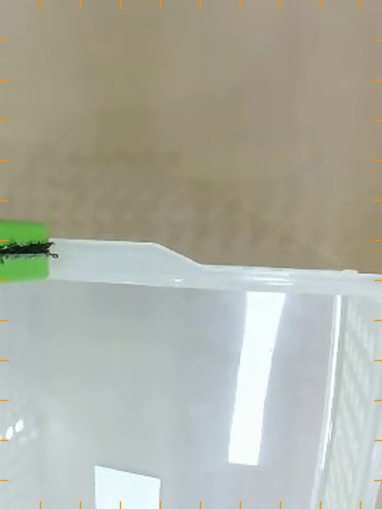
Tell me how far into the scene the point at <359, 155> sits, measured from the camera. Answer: Approximately 0.199 m.
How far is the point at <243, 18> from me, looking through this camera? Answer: Around 0.202 m.
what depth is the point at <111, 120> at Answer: Somewhere near 0.221 m.
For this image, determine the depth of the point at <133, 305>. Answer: It's roughly 0.229 m from the lens.
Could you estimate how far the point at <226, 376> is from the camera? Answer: Approximately 0.223 m.
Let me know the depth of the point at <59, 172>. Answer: Close to 0.231 m.
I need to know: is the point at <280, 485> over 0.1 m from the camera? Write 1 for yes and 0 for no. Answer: 1
